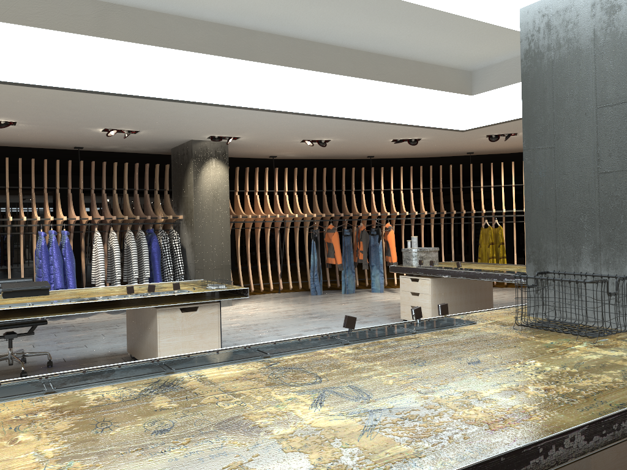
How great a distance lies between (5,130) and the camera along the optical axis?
7.68 metres

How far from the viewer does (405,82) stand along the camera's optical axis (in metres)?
4.82

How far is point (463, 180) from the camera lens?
1981cm

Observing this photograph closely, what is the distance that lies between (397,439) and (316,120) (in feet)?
21.2

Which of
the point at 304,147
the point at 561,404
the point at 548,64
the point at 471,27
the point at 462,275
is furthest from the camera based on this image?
the point at 304,147

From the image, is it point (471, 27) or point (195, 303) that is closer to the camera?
point (471, 27)

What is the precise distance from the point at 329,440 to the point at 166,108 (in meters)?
5.86

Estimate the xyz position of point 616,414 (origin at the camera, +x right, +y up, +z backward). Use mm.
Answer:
(846, -527, -1513)

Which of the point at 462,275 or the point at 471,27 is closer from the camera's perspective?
the point at 471,27

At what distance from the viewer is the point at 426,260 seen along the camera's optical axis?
7206 millimetres

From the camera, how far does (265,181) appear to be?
10.9 m

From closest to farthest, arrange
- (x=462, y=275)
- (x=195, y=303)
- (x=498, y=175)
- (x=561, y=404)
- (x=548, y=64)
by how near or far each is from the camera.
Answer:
1. (x=561, y=404)
2. (x=548, y=64)
3. (x=195, y=303)
4. (x=462, y=275)
5. (x=498, y=175)

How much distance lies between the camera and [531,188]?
312 centimetres

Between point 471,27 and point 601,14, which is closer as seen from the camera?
point 601,14

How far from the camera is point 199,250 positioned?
8890 mm

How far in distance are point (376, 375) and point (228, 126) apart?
6374mm

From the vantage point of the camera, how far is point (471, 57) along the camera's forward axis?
4819mm

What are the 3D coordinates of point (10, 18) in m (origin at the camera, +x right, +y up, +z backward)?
(-1.78, 1.22, -3.20)

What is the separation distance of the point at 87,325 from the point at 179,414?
6.65m

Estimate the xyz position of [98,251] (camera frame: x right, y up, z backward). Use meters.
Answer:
(-3.30, -0.39, -8.35)

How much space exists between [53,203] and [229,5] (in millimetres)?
13375

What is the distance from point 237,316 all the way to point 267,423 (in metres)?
6.65

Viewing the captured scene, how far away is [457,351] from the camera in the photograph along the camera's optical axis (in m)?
2.31
